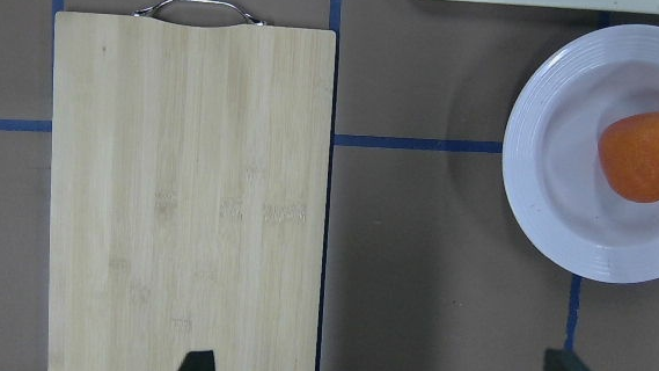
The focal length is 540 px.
Report the distance the plate at (616, 73) lies ahead of the fingertips along the gripper's heading. No need to be exact. 0.31 m
how to center the jaws on the plate at (616, 73)? left or right, up or down, how much
No need to be exact. right by 0.23 m, up by 0.11 m
how much further does the gripper need to advance to be level with the orange
No need to be exact. 0.27 m
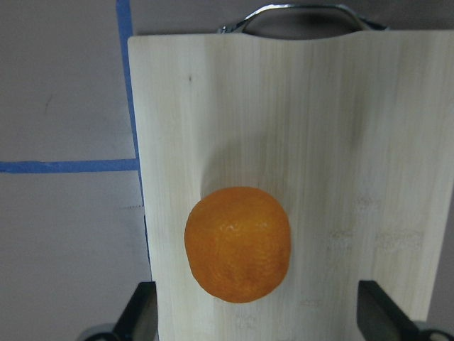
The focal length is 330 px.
Report the distance the orange lies ahead of the fingertips along the gripper's heading. No need to be exact. 0.04 m
how to center the jaws on the orange? left or right, up or down, how much
No need to be exact. left by 0.01 m, up by 0.02 m
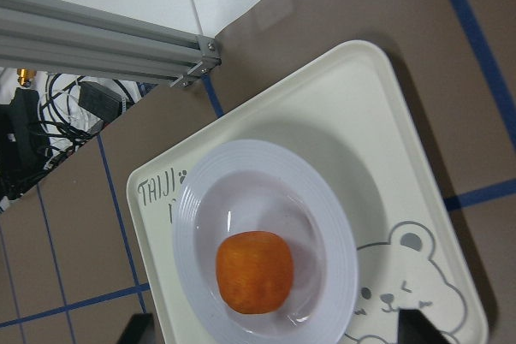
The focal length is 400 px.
Report the distance the orange lies ahead of the fingertips along the gripper's heading. No need to be exact. 0.18 m
how to center the jaws on the plate at (251, 184)? left or right, up or down, how much
No need to be exact. left by 0.01 m, up by 0.03 m
